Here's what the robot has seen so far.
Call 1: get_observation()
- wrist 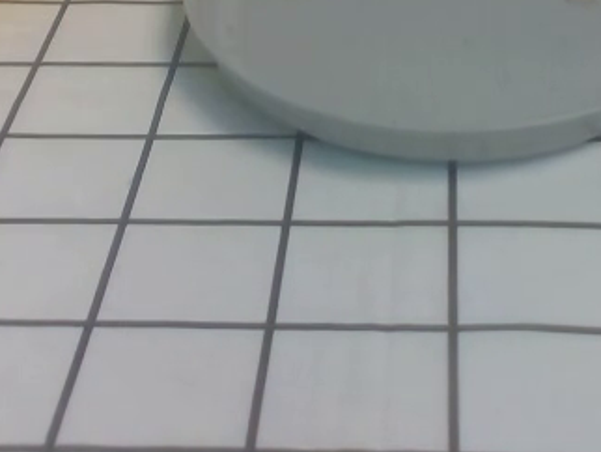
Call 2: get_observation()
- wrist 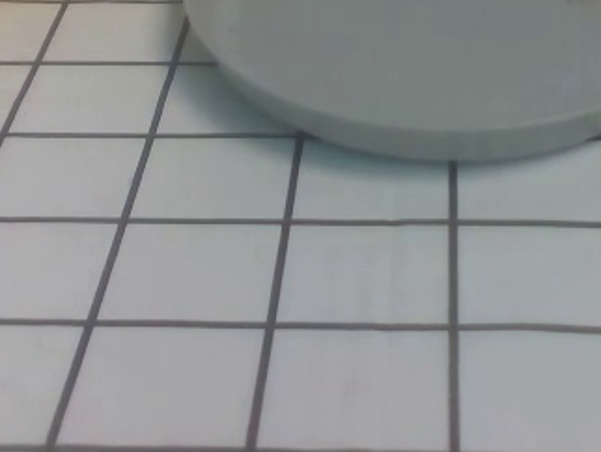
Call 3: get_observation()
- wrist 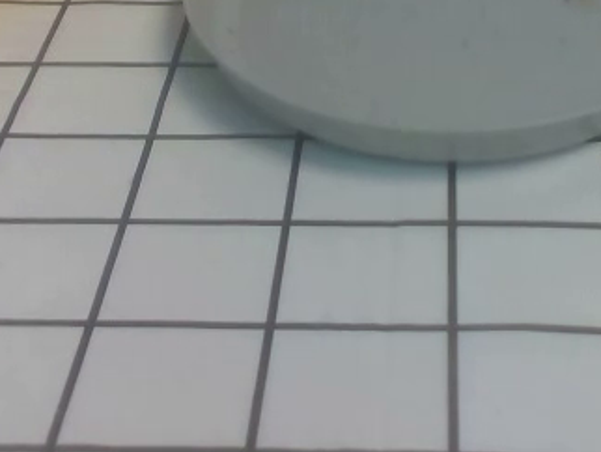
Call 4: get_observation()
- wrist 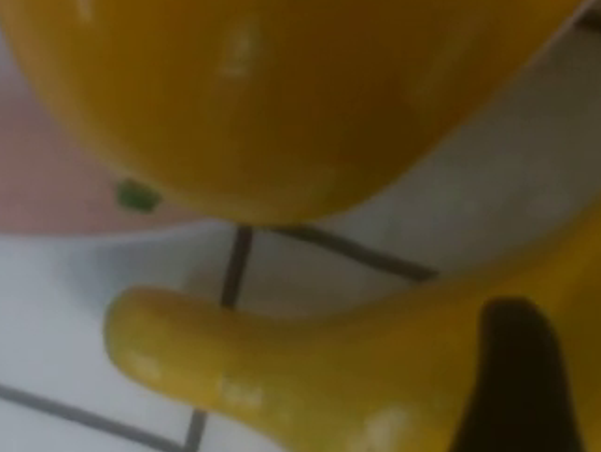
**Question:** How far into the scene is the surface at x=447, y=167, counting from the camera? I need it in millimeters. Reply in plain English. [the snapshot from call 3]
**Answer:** It's roughly 352 millimetres from the lens.

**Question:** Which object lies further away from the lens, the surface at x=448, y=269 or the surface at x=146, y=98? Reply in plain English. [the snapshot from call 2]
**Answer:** That's the surface at x=146, y=98.

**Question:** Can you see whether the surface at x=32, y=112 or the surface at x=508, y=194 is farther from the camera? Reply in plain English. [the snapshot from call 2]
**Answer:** The surface at x=32, y=112 is the farther one.

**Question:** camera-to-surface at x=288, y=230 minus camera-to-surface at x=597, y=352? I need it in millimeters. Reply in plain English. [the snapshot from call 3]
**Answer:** About 45 millimetres further away.

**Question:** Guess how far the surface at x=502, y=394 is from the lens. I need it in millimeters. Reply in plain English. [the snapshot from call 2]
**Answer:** Looks like 284 millimetres.

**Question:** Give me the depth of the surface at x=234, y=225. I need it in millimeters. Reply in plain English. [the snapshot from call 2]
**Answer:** Its depth is about 340 millimetres.

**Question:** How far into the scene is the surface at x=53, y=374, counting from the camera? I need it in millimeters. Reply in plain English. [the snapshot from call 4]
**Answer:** It's 186 millimetres away.

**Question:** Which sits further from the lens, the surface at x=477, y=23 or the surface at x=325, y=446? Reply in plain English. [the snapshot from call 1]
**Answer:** I think the surface at x=477, y=23.

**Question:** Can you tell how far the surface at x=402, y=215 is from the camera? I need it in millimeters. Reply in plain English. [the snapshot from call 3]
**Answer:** It's about 337 millimetres away.

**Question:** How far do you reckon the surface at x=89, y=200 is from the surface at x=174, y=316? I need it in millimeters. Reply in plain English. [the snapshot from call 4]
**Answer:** About 25 millimetres.

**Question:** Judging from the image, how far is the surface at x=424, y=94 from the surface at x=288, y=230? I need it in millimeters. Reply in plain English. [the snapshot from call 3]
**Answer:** That's roughly 74 millimetres.

